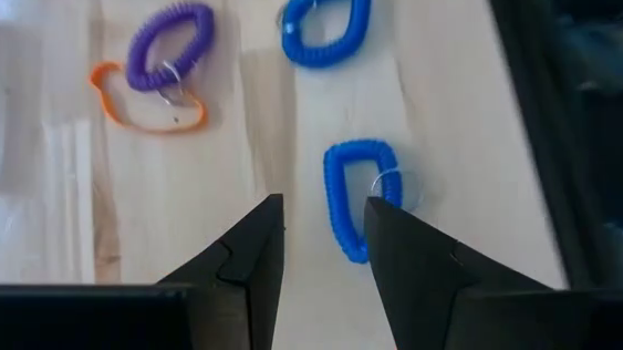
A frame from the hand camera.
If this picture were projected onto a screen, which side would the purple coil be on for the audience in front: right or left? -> left
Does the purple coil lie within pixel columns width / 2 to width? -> no
